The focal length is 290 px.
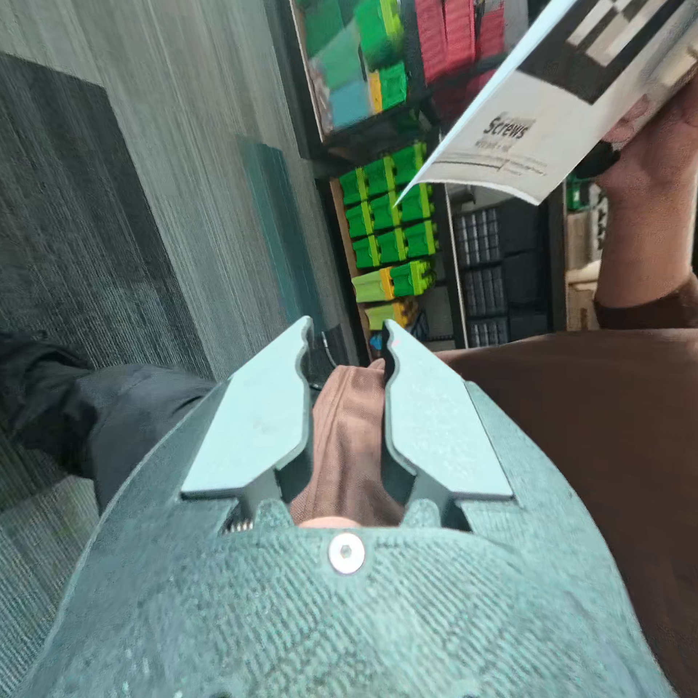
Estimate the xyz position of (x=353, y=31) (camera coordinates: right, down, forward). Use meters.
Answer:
(0.021, -1.460, 1.346)

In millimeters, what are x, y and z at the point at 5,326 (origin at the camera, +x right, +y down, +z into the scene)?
(-717, -47, 612)

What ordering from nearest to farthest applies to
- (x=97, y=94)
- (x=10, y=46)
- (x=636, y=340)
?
(x=636, y=340)
(x=10, y=46)
(x=97, y=94)

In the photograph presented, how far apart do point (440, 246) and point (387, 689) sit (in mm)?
1668

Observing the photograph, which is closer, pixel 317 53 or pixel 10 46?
pixel 10 46

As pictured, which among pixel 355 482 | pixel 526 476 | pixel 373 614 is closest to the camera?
pixel 373 614

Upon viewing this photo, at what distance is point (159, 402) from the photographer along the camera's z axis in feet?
1.067

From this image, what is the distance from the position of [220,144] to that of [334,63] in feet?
2.691

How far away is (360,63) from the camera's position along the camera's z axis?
138.4 centimetres

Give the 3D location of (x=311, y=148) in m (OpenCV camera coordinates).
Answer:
(-0.212, -1.122, 1.635)

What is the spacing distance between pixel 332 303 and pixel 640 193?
150.1 centimetres

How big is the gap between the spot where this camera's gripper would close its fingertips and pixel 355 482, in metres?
0.150

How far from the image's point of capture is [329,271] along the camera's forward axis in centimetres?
173.9

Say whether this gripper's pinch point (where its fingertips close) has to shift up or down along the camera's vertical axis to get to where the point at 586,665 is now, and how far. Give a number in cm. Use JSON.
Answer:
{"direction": "down", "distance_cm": 5.7}

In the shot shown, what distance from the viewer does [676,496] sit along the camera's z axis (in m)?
0.183

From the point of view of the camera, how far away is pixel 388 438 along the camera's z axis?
0.247 ft

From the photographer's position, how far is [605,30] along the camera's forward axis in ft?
0.594

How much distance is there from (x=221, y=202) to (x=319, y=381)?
2.994 feet

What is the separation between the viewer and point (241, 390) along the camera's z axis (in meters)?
0.090

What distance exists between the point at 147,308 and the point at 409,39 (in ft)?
5.016

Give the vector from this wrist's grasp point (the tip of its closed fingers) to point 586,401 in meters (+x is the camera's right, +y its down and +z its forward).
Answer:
(0.193, 0.057, 0.085)

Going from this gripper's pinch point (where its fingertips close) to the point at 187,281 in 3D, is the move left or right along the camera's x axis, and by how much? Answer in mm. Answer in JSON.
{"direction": "left", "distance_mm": 534}

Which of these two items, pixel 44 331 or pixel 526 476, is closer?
pixel 526 476

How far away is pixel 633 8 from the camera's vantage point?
0.570 ft

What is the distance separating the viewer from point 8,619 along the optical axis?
58.8 centimetres

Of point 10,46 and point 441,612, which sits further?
point 10,46
